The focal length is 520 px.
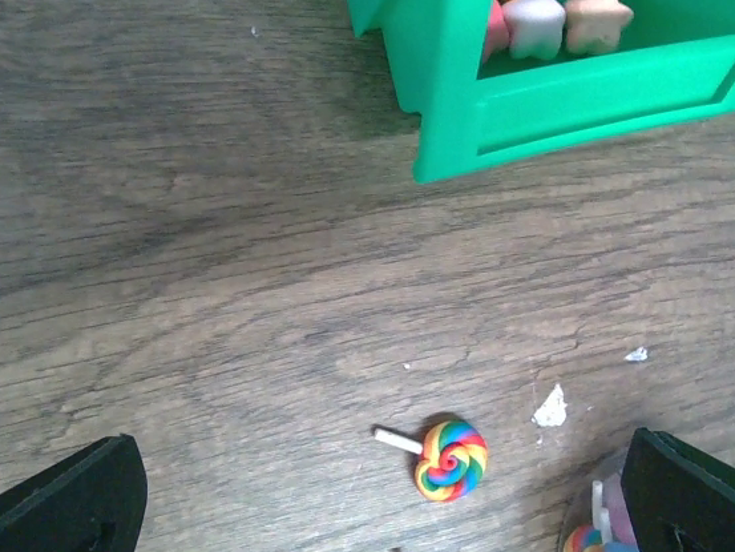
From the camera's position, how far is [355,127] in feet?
0.553

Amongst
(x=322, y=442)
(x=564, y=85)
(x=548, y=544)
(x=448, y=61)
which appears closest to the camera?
(x=448, y=61)

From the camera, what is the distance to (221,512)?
16.2cm

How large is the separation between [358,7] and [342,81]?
0.022 metres

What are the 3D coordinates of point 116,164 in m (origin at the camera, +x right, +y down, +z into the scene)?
(-0.072, -0.032, 0.151)

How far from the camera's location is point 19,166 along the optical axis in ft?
0.475

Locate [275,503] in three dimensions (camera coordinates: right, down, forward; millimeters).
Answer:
(-29, 72, 166)

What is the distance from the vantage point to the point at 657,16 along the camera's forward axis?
0.181m

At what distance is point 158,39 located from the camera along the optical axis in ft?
0.501

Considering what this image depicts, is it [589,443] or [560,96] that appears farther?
[589,443]

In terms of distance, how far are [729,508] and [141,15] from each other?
0.579 feet

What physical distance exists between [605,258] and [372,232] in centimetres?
9.2

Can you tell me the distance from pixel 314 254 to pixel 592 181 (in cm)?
10.8

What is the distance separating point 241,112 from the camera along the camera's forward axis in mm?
159

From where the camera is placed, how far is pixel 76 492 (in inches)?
3.01

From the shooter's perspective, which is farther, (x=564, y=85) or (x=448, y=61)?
(x=564, y=85)

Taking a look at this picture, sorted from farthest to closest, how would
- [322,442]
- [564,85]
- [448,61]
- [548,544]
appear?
[548,544], [322,442], [564,85], [448,61]

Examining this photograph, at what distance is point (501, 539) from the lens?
187 mm

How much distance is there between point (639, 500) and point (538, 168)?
126mm

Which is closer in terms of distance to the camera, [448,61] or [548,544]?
[448,61]

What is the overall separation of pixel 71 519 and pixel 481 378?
0.136m

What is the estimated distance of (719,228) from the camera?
0.208 m

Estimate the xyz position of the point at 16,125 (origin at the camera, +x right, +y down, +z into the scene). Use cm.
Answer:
(-9.6, -4.1, 14.4)
